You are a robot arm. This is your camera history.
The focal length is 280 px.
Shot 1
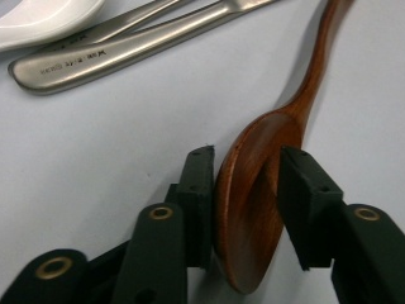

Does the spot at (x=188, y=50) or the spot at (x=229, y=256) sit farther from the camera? The spot at (x=188, y=50)
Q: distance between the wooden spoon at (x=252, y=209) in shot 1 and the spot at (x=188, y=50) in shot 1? About 3.6 inches
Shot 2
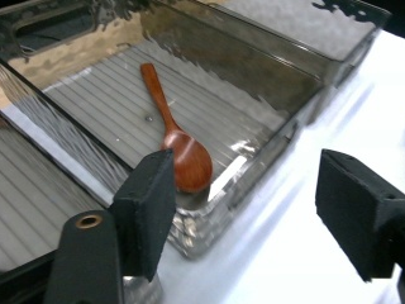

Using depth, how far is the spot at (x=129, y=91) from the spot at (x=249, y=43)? About 5.5 inches
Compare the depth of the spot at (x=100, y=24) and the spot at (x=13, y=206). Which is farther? The spot at (x=100, y=24)
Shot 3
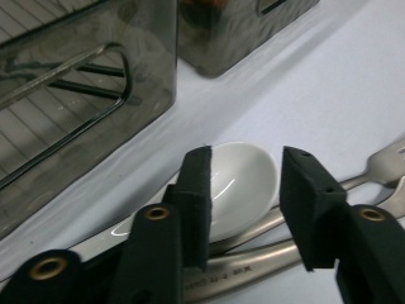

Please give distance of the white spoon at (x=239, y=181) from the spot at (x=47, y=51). About 3.5 inches
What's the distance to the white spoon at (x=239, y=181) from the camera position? About 5.1 inches
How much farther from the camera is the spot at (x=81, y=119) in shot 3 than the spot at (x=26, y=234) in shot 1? 1.8 inches
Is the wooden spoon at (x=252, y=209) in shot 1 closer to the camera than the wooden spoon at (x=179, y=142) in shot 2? Yes
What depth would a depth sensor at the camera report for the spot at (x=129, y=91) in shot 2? About 11.9 inches
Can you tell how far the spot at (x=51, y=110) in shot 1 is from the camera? About 5.0 inches
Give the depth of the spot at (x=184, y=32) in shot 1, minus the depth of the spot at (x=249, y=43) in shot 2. -3.8 inches
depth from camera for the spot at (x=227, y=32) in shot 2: About 9.6 inches
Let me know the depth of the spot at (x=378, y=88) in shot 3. About 7.5 inches
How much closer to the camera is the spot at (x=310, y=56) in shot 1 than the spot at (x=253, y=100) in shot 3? 1.2 inches
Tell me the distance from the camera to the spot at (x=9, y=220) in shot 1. About 4.3 inches
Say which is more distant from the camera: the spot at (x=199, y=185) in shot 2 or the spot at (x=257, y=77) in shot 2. The spot at (x=257, y=77) in shot 2
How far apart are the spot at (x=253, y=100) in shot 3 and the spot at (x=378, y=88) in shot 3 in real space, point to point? About 3.9 inches
